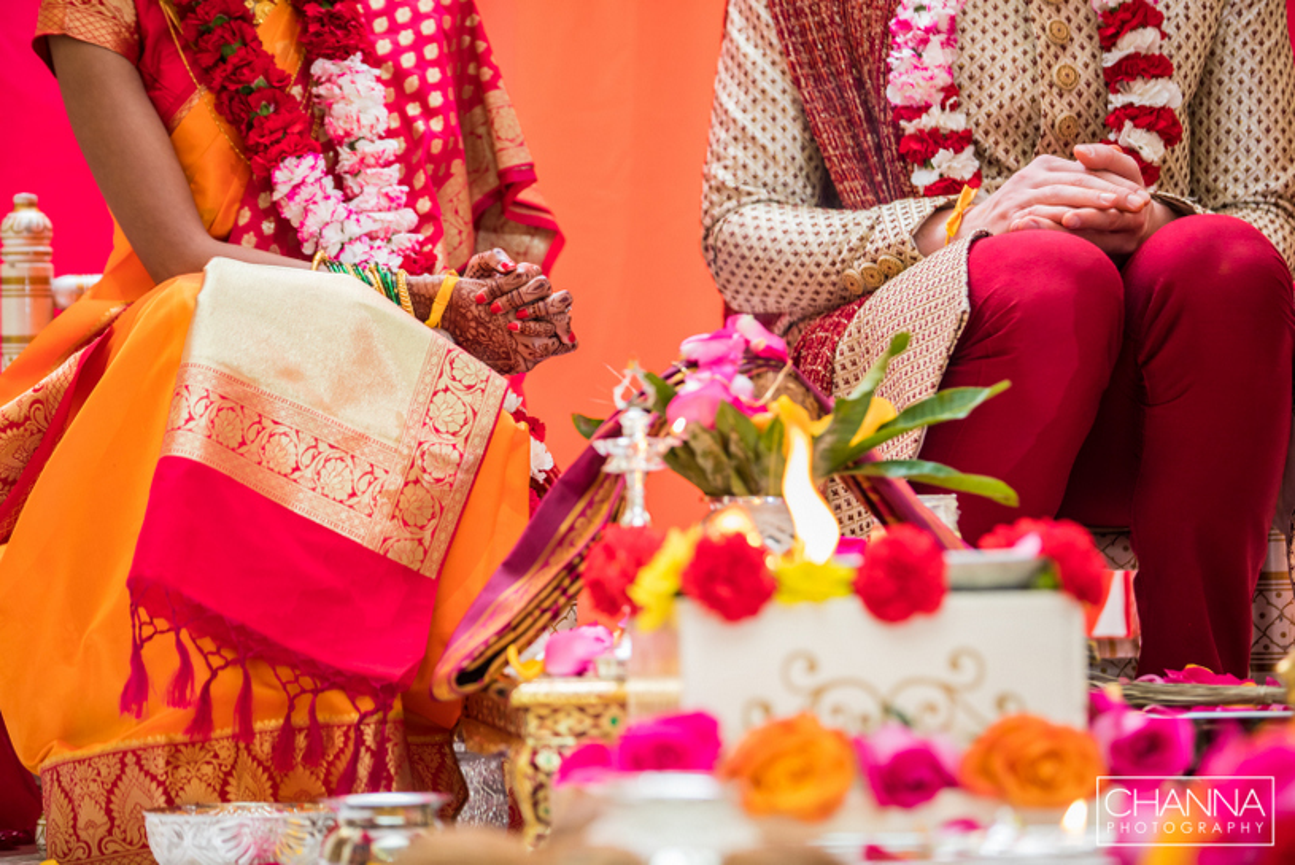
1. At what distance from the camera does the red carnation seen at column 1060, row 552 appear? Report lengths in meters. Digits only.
1.48
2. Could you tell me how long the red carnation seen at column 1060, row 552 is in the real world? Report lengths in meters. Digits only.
0.08
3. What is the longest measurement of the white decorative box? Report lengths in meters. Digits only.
0.29
